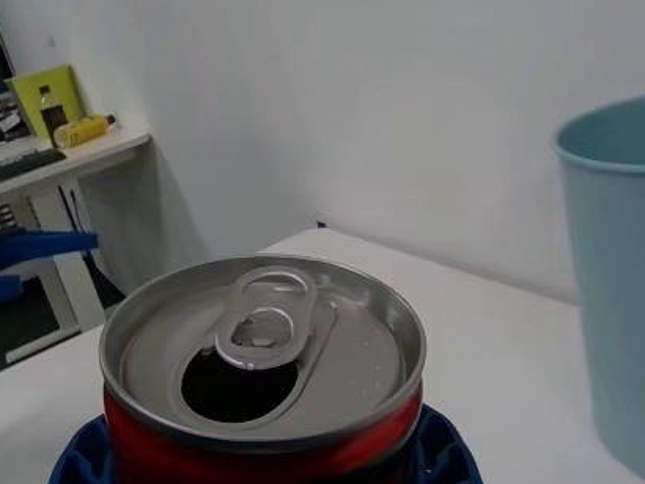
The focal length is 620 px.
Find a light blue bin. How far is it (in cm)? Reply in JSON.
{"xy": [601, 164], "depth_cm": 33.7}
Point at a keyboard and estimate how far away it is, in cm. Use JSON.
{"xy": [35, 159], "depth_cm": 155.8}
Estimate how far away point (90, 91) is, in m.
2.012
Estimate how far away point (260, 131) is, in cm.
108.5
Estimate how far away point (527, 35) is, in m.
0.555
